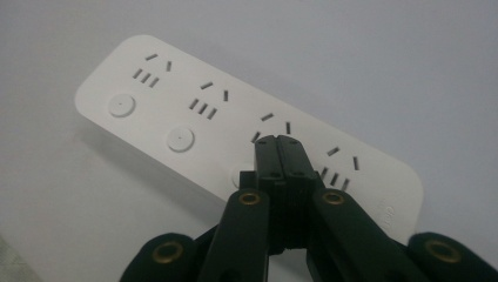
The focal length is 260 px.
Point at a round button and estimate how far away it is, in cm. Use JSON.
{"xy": [121, 103], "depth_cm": 14.8}
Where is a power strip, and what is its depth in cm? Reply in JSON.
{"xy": [193, 115], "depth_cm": 14.8}
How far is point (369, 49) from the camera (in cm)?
20.9
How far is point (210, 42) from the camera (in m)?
0.21
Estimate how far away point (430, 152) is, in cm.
17.9
